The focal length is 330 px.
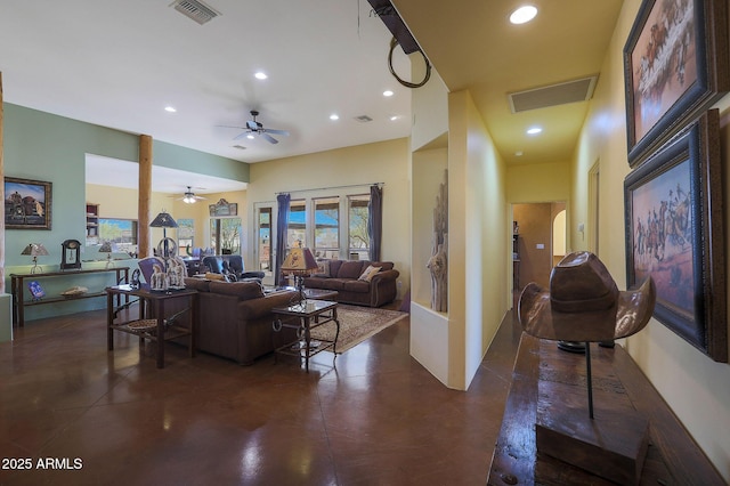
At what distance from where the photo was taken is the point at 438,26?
6.25ft

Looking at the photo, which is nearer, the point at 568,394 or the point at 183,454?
the point at 568,394

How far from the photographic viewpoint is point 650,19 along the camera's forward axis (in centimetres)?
123

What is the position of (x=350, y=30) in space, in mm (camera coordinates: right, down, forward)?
(-151, -2259, 3482)

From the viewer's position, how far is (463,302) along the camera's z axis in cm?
293

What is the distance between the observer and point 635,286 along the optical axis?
55.2 inches

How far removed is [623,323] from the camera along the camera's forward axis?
85cm

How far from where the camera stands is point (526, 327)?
962 mm

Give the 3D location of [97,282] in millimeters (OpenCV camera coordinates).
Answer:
(-5167, 760, 6336)

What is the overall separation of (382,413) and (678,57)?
2.58 metres

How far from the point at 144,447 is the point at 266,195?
308 inches

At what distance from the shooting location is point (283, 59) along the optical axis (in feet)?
13.3

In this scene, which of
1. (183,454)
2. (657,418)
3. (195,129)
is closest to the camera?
(657,418)

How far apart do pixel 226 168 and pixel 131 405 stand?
7337 mm

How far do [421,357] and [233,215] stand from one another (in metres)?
9.50

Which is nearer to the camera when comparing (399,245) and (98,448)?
(98,448)

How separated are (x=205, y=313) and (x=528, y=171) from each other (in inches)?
214

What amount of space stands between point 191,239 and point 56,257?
6795 mm

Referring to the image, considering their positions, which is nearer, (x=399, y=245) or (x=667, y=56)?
(x=667, y=56)

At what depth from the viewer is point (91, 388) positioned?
297cm

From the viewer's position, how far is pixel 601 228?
2.35 metres

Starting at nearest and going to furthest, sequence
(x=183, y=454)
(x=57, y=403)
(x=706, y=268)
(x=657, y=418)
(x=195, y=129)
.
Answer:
(x=706, y=268)
(x=657, y=418)
(x=183, y=454)
(x=57, y=403)
(x=195, y=129)

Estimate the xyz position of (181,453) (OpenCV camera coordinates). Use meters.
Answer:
(-1.16, 1.33, 2.07)
